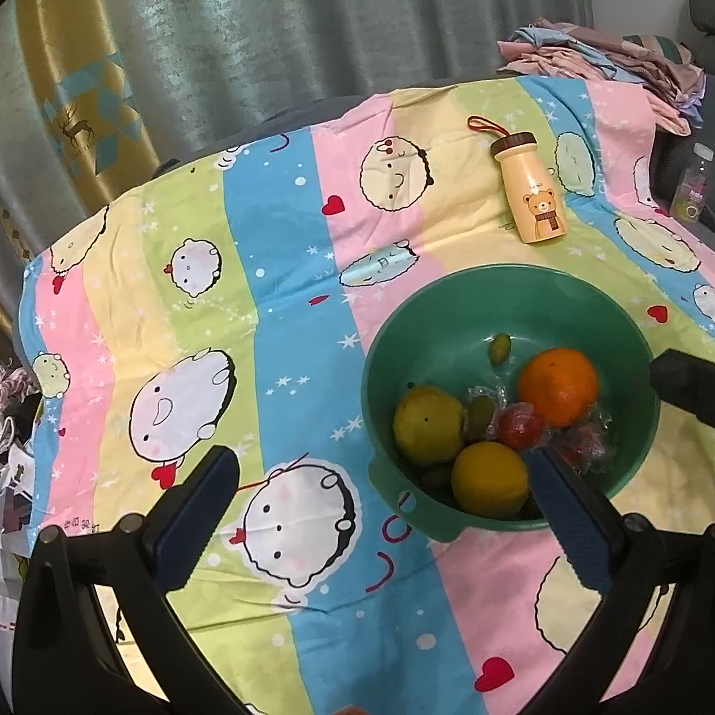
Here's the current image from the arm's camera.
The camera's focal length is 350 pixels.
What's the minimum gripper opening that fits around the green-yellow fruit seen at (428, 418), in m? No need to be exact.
I'd say 0.05 m.
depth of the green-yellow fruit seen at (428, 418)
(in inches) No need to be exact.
9 in from the camera.
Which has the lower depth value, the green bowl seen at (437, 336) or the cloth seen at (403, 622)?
That would be the cloth.
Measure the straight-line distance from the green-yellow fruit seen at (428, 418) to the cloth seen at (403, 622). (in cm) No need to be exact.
Around 15 cm, point to point.
